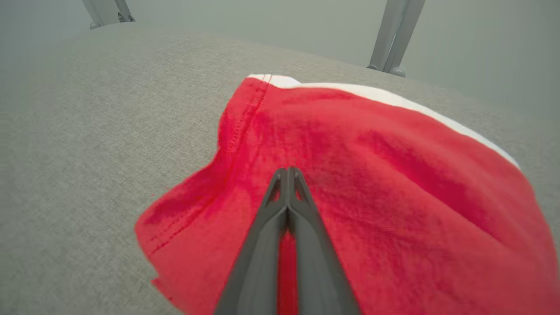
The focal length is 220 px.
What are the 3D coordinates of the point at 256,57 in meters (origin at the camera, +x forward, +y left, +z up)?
(0.260, 0.027, 0.120)

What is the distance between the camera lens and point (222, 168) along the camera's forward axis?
0.137 meters

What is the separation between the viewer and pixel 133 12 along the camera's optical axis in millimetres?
694

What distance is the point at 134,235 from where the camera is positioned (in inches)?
4.85

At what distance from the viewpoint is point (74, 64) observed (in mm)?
272

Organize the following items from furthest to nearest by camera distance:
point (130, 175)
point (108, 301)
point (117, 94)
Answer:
point (117, 94) → point (130, 175) → point (108, 301)

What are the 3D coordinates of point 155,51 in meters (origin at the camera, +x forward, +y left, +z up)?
(0.281, 0.162, 0.139)

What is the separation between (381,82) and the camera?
22.1 cm

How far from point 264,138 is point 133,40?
12.14 inches

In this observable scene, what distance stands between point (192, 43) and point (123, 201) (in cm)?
24.2

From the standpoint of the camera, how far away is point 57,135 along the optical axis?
182 millimetres

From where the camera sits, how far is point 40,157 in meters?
0.166

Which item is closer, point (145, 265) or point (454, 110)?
point (145, 265)

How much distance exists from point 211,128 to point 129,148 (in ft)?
0.212

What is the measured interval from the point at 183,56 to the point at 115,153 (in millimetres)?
162

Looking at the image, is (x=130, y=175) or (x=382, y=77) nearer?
(x=130, y=175)

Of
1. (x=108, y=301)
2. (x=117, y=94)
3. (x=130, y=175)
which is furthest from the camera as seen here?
(x=117, y=94)

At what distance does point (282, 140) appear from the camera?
151 mm

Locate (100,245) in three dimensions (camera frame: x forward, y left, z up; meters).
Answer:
(0.120, 0.102, -0.051)

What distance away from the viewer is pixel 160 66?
25.2 centimetres

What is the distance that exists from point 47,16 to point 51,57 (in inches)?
17.91

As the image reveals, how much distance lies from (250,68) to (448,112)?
20.0 centimetres

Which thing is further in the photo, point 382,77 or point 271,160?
point 382,77
